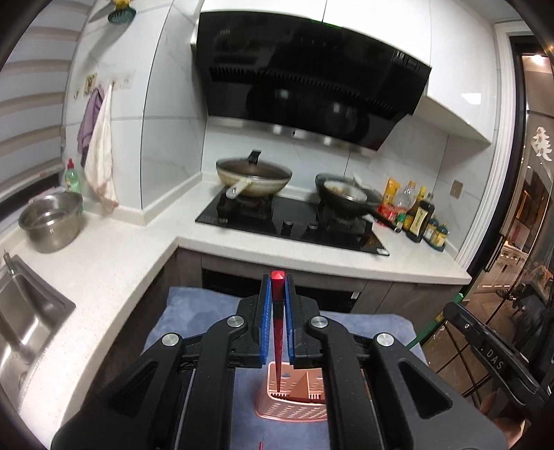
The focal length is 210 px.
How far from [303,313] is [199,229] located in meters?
0.661

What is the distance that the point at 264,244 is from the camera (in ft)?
2.259

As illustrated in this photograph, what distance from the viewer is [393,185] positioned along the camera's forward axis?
1.096 m

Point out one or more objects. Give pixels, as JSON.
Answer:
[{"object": "pink utensil basket", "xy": [294, 401]}]

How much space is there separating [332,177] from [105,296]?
985 mm

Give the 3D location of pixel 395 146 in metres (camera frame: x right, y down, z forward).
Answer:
(0.682, -0.451, 1.038)

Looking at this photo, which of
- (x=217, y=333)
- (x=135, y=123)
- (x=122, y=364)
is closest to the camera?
(x=217, y=333)

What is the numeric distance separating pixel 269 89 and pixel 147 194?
2.146ft

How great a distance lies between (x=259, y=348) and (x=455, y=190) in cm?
136.5

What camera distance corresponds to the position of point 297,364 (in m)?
0.066

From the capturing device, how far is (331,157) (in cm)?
108.5

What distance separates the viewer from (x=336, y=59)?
562mm

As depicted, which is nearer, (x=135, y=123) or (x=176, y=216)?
(x=135, y=123)

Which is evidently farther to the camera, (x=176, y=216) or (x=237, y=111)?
(x=237, y=111)

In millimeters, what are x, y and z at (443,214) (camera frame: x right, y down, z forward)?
(1011, -60, 1014)

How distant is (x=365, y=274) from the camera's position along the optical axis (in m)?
0.679

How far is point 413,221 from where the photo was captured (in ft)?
3.212

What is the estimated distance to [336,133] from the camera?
0.945 meters
